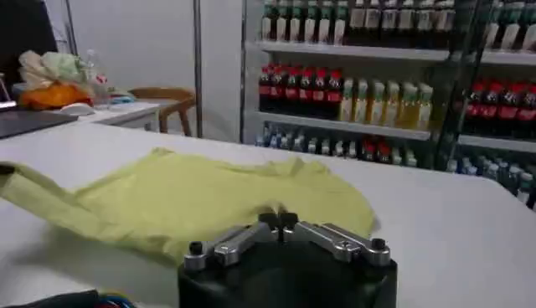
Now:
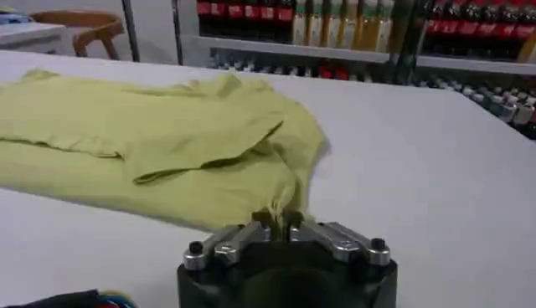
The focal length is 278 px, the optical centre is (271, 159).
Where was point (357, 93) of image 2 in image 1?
[401, 178]
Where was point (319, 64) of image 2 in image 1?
[363, 138]
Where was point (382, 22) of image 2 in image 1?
[422, 105]
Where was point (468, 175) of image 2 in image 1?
[496, 258]
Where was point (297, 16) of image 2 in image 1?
[344, 98]
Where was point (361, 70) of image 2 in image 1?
[403, 145]
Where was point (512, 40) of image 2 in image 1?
out of view
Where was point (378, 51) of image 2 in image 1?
[419, 129]
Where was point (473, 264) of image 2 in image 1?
out of view
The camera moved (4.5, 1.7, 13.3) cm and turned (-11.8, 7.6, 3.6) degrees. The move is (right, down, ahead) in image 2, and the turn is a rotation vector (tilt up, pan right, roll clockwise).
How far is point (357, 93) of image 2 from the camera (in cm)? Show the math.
In image 1: (401, 178)
Lens distortion: small
With the camera's turn undone = (401, 178) rotated by (11.8, -7.6, -3.6) degrees = (359, 114)
Parallax in y = 114 − 93 = 21 px
Pixels from centre = 114 − 159 = -45 px
Depth = (focal length × move down − pixels from centre × move ahead) ÷ parallax = (278 × 1.7 − (-45) × 13.3) ÷ 21 = (472.6 − (-598.5)) ÷ 21 = 1071.1 ÷ 21 = 51.0 cm
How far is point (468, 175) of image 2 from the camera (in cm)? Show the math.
In image 1: (496, 258)
Lens distortion: small
With the camera's turn undone = (496, 258) rotated by (11.8, -7.6, -3.6) degrees = (436, 180)
Parallax in x = 436 − 468 = -32 px
Pixels from centre = 436 − 271 = 165 px
Depth = (focal length × move right − pixels from centre × move ahead) ÷ parallax = (278 × 4.5 − 165 × 13.3) ÷ (-32) = (1251 − 2194.5) ÷ (-32) = -943.5 ÷ (-32) = 29.5 cm
